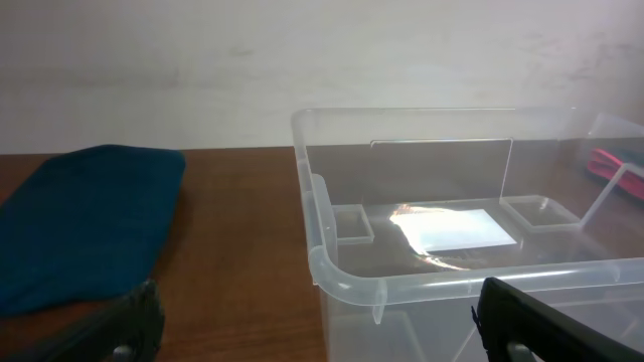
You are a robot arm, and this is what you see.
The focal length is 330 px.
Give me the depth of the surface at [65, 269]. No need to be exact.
About 31 centimeters.
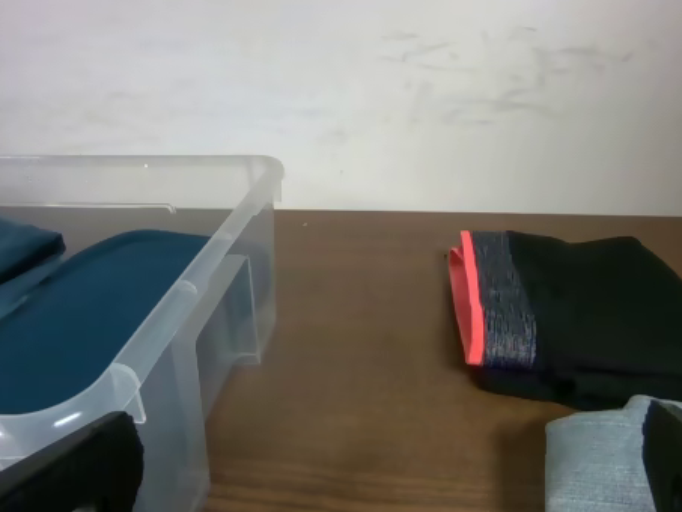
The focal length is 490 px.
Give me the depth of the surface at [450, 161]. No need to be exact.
About 59 centimeters.
